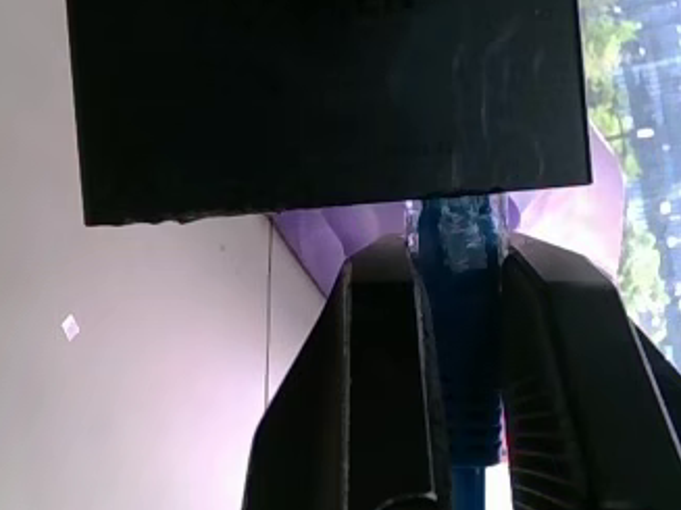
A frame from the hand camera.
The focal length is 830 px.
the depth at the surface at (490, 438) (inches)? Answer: 3.8 inches from the camera.
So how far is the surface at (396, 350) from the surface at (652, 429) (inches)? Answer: Roughly 0.9 inches.
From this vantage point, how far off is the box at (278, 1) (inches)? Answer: I'd estimate 3.1 inches.
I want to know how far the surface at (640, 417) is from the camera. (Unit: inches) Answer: 2.6 inches, roughly.
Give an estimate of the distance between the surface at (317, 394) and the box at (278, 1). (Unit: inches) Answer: approx 1.5 inches
